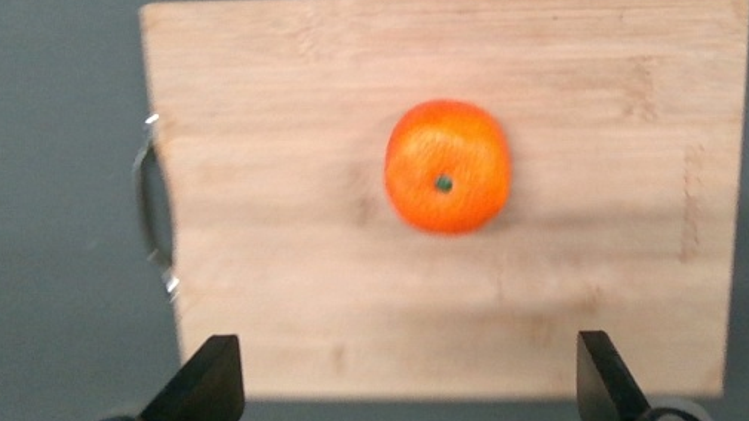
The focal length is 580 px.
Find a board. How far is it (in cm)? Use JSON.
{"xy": [266, 88], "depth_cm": 32.1}
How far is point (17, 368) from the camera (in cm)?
36.9
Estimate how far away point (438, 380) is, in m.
0.350
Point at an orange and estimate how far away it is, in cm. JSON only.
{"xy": [447, 168], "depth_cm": 26.8}
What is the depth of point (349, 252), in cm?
33.7
